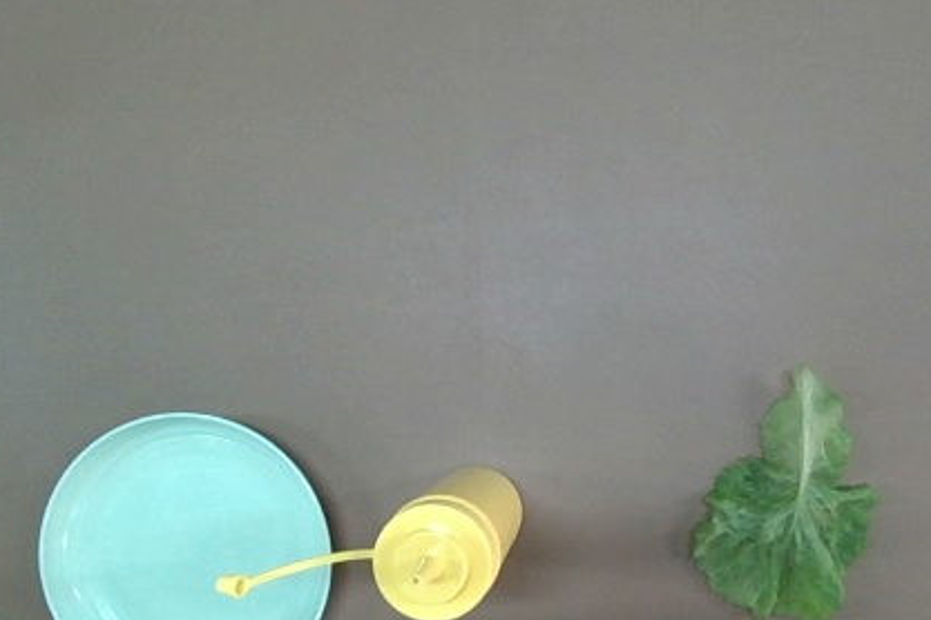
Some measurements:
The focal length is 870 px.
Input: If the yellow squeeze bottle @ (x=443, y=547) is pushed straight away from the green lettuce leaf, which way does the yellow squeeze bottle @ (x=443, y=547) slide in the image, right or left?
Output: left
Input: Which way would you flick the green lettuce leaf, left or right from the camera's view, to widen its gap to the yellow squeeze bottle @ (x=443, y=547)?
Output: right
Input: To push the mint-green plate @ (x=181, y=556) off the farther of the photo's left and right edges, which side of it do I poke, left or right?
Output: left
